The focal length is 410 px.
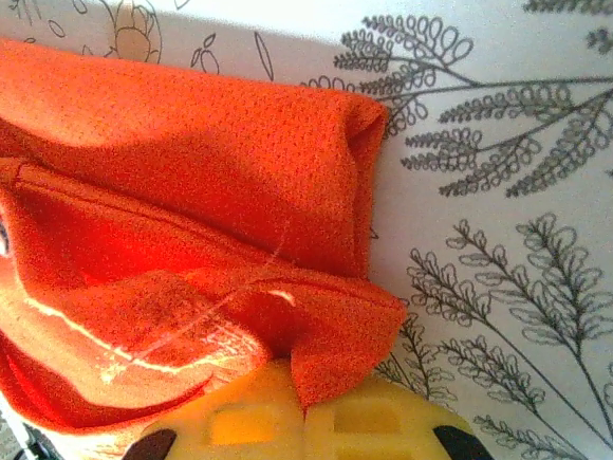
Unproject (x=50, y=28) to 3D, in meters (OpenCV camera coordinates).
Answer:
(-0.070, -0.055, 0.109)

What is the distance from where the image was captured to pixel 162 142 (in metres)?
0.078

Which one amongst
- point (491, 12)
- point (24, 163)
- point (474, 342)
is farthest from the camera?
point (24, 163)

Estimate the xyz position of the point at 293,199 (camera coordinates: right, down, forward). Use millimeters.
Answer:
(-2, -5, 70)

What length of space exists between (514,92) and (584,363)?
0.041m

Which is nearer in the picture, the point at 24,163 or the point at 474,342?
the point at 474,342

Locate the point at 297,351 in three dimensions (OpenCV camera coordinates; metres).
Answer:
(-0.002, 0.022, 0.076)

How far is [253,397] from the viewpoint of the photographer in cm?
7.4

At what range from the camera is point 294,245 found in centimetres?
7.6

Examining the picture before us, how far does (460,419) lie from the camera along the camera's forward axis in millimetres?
66

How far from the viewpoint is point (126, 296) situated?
0.086m

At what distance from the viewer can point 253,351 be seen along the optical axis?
82 mm

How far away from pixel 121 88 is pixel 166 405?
73 mm

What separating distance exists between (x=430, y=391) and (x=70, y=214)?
0.286 feet

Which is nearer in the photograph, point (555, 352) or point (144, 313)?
point (555, 352)

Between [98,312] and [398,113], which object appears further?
[98,312]

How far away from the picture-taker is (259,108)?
6.8 centimetres

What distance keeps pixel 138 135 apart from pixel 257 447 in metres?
0.060

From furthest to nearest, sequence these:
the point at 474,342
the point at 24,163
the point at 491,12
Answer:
1. the point at 24,163
2. the point at 474,342
3. the point at 491,12

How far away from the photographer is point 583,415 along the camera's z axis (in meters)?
0.065

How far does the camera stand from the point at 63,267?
0.099 metres

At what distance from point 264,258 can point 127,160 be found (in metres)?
0.036
